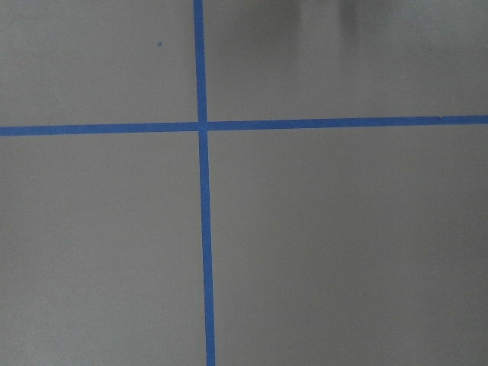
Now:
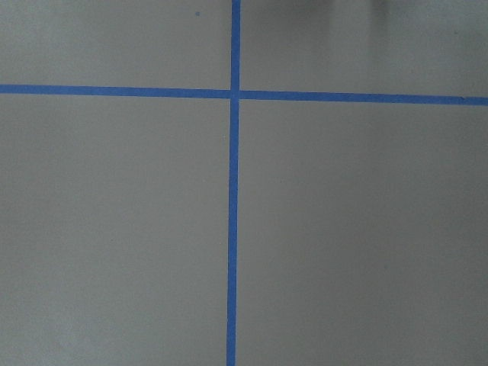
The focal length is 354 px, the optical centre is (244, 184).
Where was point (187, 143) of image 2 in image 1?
[157, 179]
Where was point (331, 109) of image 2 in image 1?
[302, 136]
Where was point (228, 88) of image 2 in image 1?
[195, 120]
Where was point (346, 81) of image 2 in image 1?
[317, 106]
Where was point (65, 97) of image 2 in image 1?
[29, 138]
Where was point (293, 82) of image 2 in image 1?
[263, 111]
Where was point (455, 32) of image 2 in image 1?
[429, 49]
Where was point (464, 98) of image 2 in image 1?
[440, 118]
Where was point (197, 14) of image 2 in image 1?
[159, 44]
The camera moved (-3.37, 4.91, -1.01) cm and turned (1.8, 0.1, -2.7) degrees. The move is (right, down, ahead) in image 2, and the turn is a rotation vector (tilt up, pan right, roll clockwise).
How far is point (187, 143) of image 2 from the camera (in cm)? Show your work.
Same point in image 1: (157, 179)
Lens distortion: small
With the camera's turn undone = (157, 179) rotated by (-1.8, -0.1, 2.7) degrees = (156, 186)
Parallax in y = 186 - 143 = 43 px
Pixels from centre = 186 - 184 = 2 px
Depth = (focal length * move down - pixels from centre * move ahead) / parallax = (354 * 4.91 - 2 * (-1.01)) / 43 = (1738.14 - (-2.02)) / 43 = 1740.16 / 43 = 40.5 cm
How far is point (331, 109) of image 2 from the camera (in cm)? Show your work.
Same point in image 1: (302, 136)
Lens distortion: small
With the camera's turn undone = (302, 136) rotated by (-1.8, -0.1, 2.7) degrees = (303, 150)
Parallax in y = 150 - 109 = 41 px
Pixels from centre = 150 - 184 = -34 px
Depth = (focal length * move down - pixels from centre * move ahead) / parallax = (354 * 4.91 - (-34) * (-1.01)) / 41 = (1738.14 - 34.34) / 41 = 1703.8 / 41 = 41.6 cm
